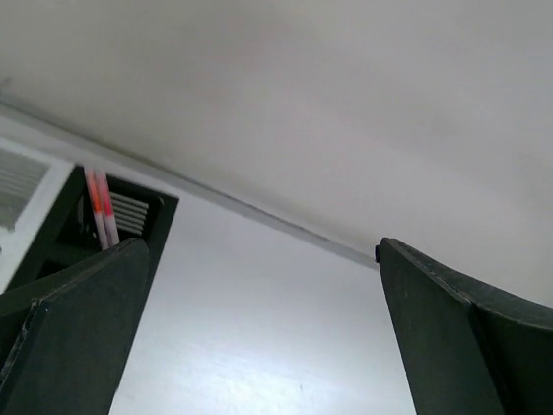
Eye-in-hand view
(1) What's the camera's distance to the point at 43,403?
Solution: 8.5 centimeters
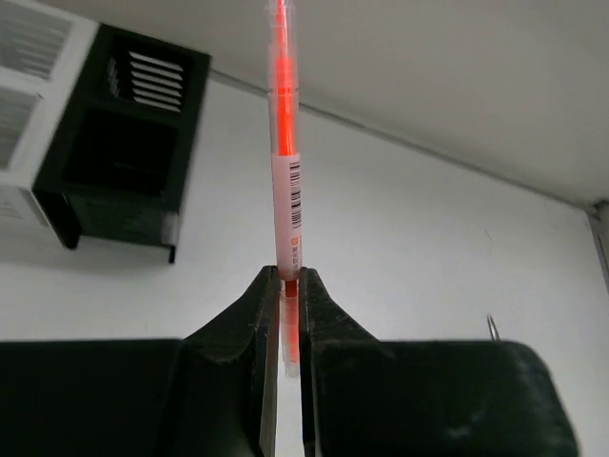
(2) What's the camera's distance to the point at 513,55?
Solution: 47.9 centimeters
